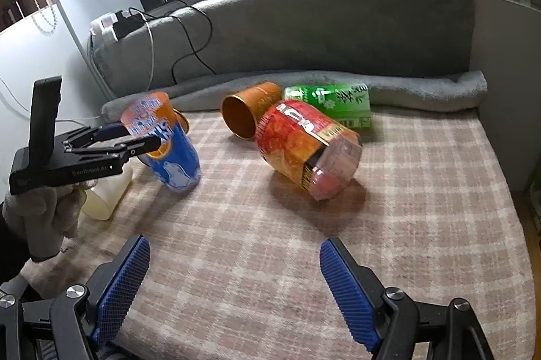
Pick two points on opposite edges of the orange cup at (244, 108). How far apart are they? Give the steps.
Actual span ~ 9.3 cm
Edges: (230, 129), (264, 82)
Apparent span = sqrt((264 - 230)**2 + (129 - 82)**2) = 58 px
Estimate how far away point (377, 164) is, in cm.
28.0
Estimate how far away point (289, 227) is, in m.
0.260
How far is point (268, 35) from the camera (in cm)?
40.2
